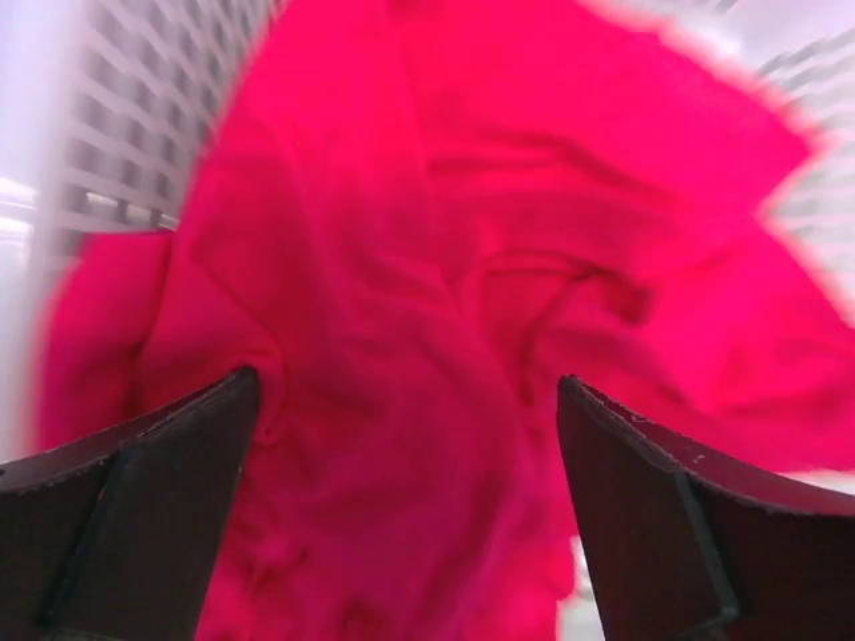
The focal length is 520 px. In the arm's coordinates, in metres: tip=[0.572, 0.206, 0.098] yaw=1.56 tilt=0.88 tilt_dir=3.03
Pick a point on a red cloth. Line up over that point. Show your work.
Red cloth: at (461, 203)
Where the gripper would land: (403, 383)
Offset right in the picture ≈ 0.017 m
Offset up in the picture ≈ 0.054 m
Picture right, in the arm's axes = (cos(yaw), sin(yaw)) = (cos(1.56), sin(1.56)) = (0.011, 1.000)
Picture up, in the arm's axes = (-sin(yaw), cos(yaw)) = (-1.000, 0.011)
Move = offset right × picture right + offset up × picture up = 0.017 × (0.011, 1.000) + 0.054 × (-1.000, 0.011) = (-0.054, 0.018) m
New position = tip + move = (0.572, 0.206) + (-0.054, 0.018) = (0.518, 0.224) m
Distance to move = √((-0.054)² + 0.018²) = 0.057 m
Already lined up (within 0.02 m)? 0.057 ≥ 0.02, so no
